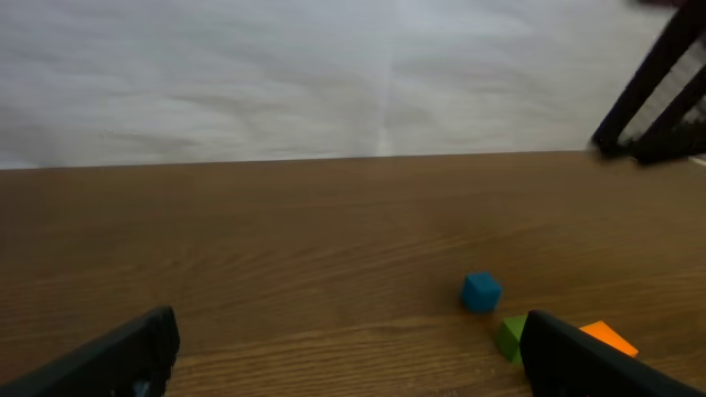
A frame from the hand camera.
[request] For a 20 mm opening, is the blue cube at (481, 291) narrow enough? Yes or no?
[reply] No
